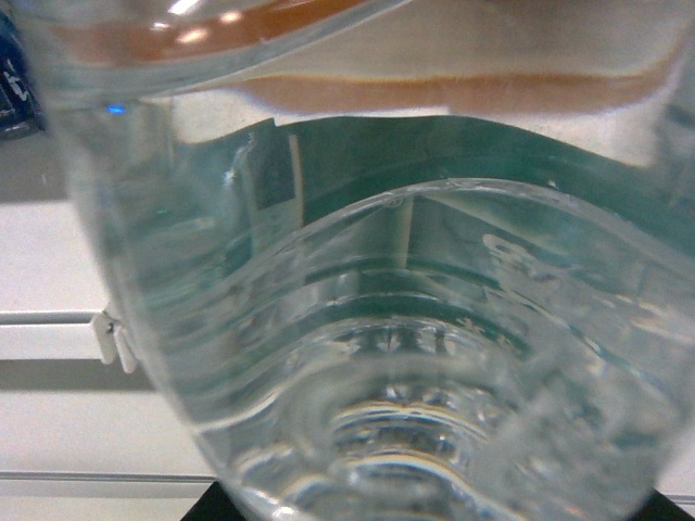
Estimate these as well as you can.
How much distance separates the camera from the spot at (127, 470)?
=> I'd say 50.4 cm.
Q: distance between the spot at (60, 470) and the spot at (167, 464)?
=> It comes to 13.4 cm.
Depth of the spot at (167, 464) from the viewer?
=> It's roughly 50.3 cm from the lens.
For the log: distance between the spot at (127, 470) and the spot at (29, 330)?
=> roughly 29.4 cm
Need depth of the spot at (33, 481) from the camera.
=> Depth: 50.5 cm.
